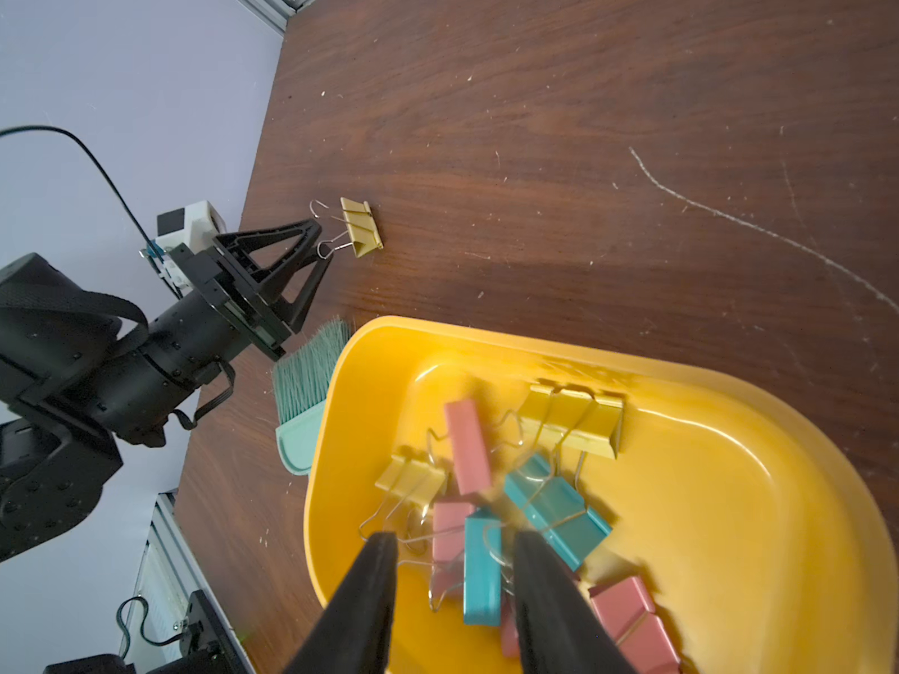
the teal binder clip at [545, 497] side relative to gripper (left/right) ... right
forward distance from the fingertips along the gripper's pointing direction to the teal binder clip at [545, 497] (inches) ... 3
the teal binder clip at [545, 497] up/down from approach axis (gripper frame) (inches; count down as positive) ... 3
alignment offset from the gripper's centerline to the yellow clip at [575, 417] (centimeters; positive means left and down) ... (-7, 3)
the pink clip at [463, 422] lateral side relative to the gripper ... right
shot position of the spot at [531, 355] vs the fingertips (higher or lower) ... higher
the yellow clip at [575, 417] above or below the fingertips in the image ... above
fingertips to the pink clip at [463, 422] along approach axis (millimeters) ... 127
